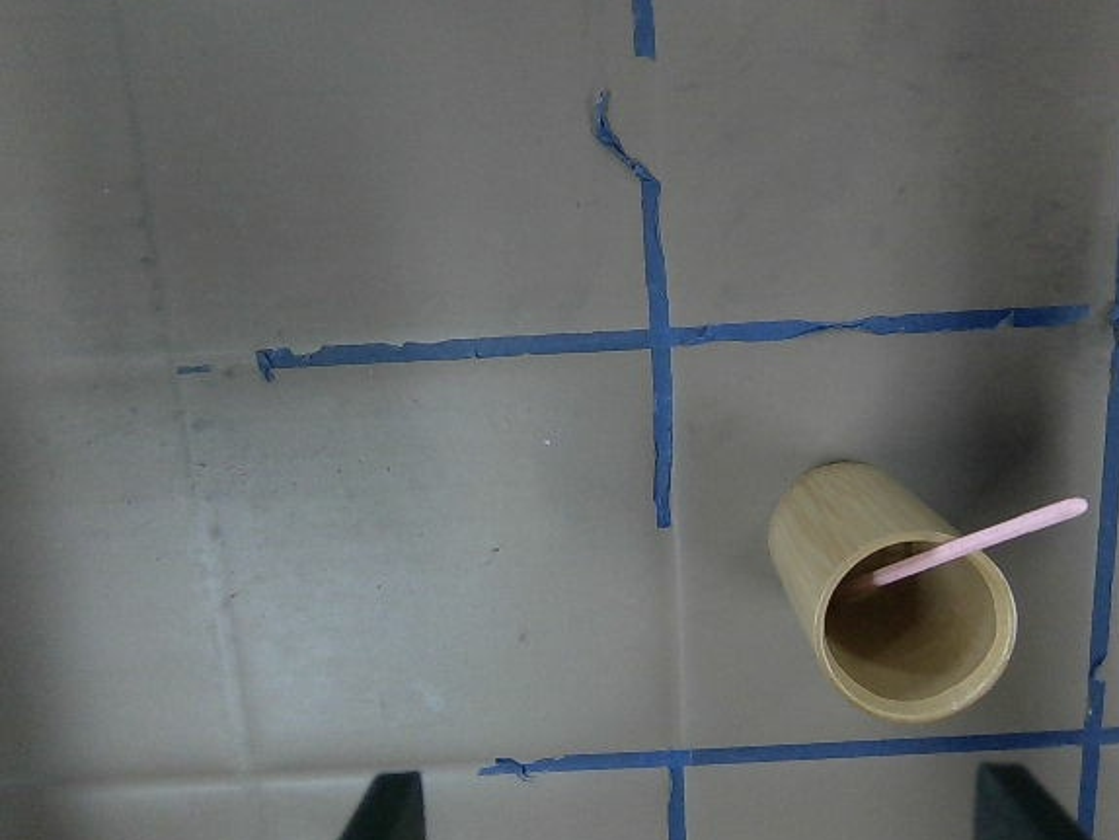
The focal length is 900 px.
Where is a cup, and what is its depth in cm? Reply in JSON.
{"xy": [921, 646], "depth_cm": 42.2}
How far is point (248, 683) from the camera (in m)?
0.50
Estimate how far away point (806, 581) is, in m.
0.40
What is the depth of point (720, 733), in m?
0.51
